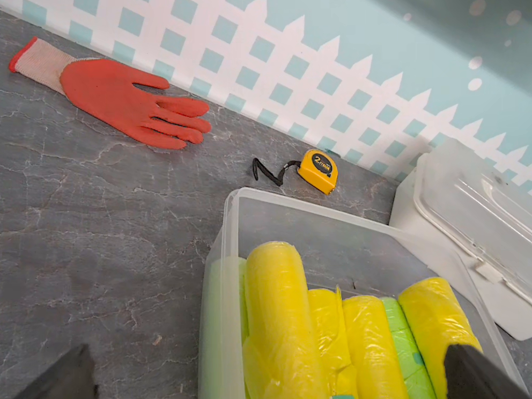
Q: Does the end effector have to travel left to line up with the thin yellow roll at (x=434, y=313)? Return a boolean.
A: False
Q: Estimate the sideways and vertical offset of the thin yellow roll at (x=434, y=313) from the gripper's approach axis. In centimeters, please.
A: Right: 16.3 cm and down: 18.8 cm.
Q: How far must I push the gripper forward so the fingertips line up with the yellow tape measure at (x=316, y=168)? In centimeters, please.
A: Approx. 40.2 cm.
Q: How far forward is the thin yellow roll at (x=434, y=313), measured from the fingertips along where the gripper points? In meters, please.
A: Approx. 0.188 m.
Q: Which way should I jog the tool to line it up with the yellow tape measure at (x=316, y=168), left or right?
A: Right.
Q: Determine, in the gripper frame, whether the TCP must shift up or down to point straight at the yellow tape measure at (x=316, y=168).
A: Down.
